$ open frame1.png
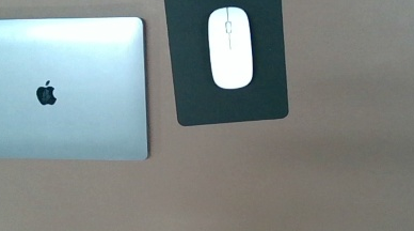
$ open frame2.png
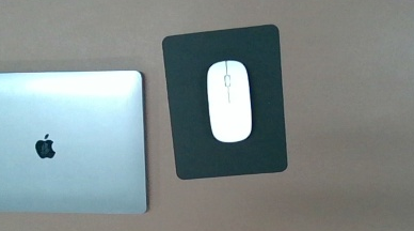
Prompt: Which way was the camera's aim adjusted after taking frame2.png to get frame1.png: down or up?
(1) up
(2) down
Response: 2

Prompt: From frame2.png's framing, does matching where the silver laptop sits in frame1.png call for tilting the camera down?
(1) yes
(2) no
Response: 1

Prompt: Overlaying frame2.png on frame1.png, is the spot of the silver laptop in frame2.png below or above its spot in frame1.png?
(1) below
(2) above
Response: 1

